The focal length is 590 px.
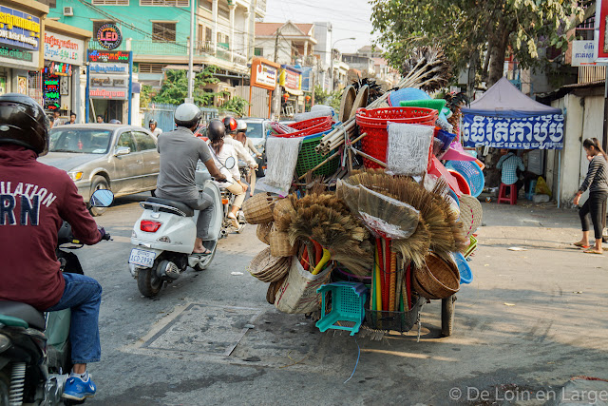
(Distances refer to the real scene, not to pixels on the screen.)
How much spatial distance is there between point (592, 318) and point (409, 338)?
1947 millimetres

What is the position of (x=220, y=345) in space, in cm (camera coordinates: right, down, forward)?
(-69, 117, 483)

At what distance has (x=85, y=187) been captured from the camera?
421 inches

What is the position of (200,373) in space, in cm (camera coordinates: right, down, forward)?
(-75, 124, 426)

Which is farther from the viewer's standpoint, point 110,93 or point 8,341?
point 110,93

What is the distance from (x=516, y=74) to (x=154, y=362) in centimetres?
2082

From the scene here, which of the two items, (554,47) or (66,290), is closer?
(66,290)

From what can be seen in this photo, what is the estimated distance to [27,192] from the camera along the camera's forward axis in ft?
9.09

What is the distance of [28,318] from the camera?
271 centimetres

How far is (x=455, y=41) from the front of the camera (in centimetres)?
1817

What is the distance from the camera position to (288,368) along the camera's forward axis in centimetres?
441

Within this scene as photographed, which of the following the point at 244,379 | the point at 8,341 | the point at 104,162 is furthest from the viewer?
the point at 104,162

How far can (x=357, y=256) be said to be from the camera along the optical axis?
4.12m

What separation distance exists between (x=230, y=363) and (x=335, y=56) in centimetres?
7500

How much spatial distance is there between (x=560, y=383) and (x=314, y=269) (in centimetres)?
190

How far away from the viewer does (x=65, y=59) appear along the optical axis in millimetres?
20875

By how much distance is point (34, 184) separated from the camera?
2.80 m

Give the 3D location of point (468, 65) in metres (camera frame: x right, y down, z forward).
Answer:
(5.19, -4.34, 18.45)

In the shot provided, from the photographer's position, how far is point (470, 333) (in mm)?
5277

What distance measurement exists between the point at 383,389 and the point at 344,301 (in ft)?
2.35

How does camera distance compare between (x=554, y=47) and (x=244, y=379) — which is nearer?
(x=244, y=379)

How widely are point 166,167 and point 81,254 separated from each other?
243cm

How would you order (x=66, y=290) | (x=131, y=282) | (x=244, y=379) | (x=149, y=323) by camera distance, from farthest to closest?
1. (x=131, y=282)
2. (x=149, y=323)
3. (x=244, y=379)
4. (x=66, y=290)
